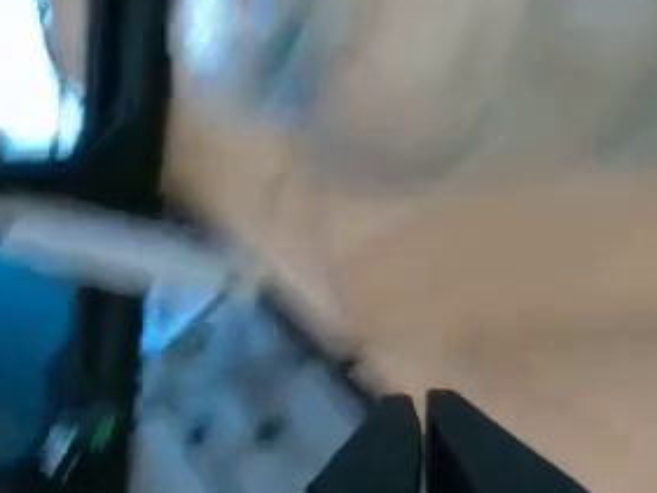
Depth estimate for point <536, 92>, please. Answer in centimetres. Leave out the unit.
18.6
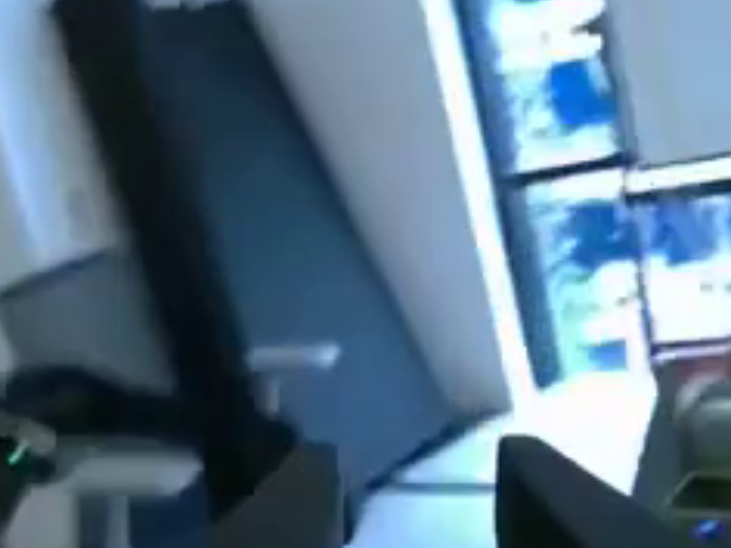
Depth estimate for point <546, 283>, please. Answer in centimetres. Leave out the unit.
354.6
